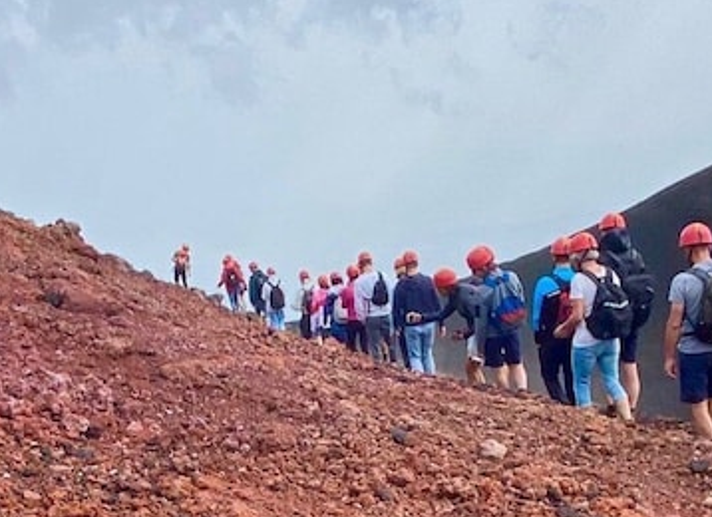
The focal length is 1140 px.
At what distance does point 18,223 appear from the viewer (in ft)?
25.5

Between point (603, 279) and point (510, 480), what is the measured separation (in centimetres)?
339

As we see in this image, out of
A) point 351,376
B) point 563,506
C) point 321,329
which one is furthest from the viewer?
point 321,329

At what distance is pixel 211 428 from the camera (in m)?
5.03

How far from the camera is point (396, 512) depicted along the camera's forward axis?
4.64 metres

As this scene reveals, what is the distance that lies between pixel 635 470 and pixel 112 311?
2.90m

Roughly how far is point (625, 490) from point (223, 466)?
75.9 inches

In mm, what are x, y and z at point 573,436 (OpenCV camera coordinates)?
(1181, 971, 6211)

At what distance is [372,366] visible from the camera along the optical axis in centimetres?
734

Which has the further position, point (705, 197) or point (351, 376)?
point (705, 197)

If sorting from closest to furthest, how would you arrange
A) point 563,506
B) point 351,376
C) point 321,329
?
point 563,506, point 351,376, point 321,329

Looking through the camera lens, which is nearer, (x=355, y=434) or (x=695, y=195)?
(x=355, y=434)

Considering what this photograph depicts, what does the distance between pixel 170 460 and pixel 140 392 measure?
72cm

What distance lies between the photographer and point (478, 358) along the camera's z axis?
35.4 ft

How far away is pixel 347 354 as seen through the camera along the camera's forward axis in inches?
299

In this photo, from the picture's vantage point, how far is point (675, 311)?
7346mm

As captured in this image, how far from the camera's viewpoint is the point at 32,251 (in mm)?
7129

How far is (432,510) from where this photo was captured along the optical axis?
4738 millimetres

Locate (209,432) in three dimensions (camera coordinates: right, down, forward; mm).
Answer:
(-645, 769, 4978)

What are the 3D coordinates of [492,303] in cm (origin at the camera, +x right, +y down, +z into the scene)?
(119, 40, 1012)

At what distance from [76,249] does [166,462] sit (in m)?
3.41

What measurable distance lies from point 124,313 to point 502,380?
465cm

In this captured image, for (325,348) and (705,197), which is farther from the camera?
(705,197)
